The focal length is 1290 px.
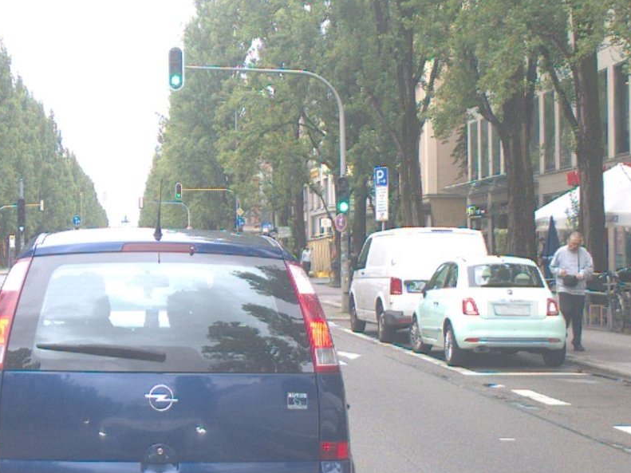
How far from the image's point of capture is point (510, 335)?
1814 cm

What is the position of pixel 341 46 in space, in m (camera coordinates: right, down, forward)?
(0.88, -6.46, 46.51)

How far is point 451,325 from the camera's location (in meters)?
18.7

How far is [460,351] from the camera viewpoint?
1827cm

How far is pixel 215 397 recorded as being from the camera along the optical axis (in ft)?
16.2

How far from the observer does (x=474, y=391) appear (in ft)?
48.7

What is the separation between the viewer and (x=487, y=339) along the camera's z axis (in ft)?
59.5

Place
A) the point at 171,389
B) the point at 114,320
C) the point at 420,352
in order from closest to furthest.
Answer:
the point at 171,389
the point at 114,320
the point at 420,352

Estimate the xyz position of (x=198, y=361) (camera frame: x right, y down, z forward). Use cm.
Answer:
(-45, 47, 501)

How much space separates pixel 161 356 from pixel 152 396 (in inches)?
5.9

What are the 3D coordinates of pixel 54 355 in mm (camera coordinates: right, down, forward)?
(-1089, 477, 5318)

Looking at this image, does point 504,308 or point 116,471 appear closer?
point 116,471

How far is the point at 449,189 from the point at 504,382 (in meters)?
57.8

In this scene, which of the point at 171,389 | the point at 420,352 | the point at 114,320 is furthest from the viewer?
the point at 420,352

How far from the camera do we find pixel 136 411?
4.82 metres

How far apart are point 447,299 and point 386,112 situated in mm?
26424

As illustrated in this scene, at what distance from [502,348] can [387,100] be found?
87.8 ft

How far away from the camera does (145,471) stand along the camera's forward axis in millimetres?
4813

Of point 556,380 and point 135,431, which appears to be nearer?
point 135,431

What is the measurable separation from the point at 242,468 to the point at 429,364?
13495 millimetres

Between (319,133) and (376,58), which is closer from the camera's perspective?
(376,58)

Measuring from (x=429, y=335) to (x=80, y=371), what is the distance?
51.0 feet

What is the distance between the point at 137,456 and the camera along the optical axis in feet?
15.8
